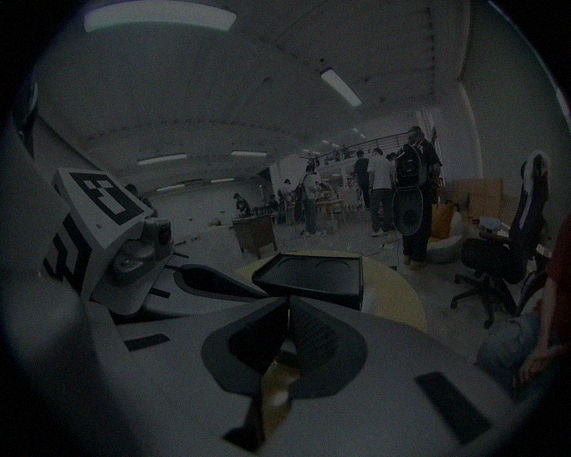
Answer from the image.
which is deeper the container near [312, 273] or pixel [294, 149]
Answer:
pixel [294, 149]
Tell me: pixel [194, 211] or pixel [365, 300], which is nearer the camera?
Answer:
pixel [365, 300]
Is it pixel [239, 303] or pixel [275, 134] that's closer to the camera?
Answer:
pixel [239, 303]
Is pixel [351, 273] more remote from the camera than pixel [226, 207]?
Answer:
no
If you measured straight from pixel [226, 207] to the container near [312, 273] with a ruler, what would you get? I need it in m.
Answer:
~5.91 m
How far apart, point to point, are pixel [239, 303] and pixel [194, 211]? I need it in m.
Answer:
~6.34 m
